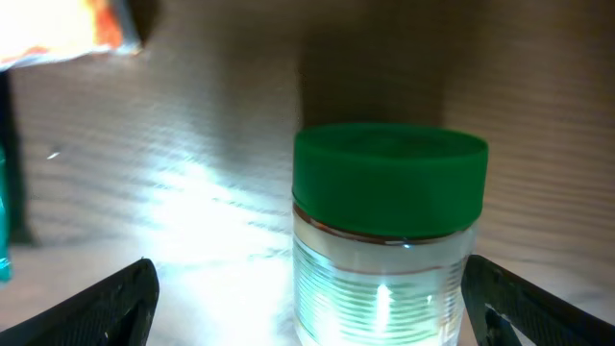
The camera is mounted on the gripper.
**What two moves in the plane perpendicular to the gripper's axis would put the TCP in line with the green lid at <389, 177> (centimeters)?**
right: 2.5 cm, up: 3.1 cm

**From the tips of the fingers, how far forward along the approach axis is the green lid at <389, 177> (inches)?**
around 0.4 in

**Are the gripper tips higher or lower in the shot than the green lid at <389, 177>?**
lower

